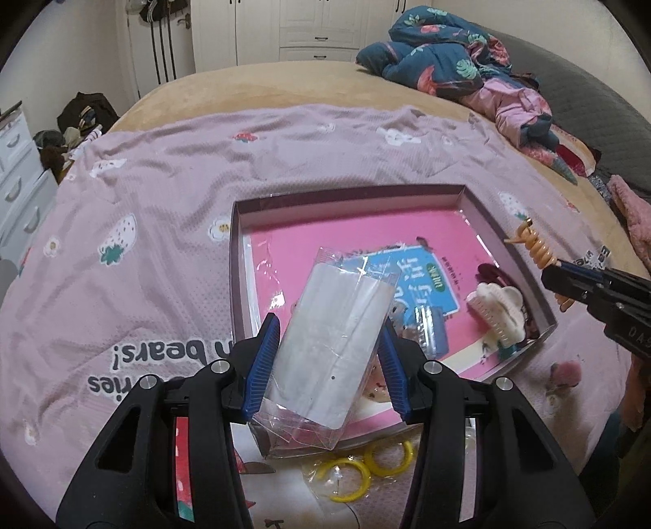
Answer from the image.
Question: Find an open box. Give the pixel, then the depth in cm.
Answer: [350, 194], 27.1 cm

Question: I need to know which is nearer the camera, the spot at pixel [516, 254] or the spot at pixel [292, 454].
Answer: It looks like the spot at pixel [292, 454] is nearer.

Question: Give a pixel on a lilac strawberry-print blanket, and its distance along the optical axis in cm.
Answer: [163, 171], 31.3 cm

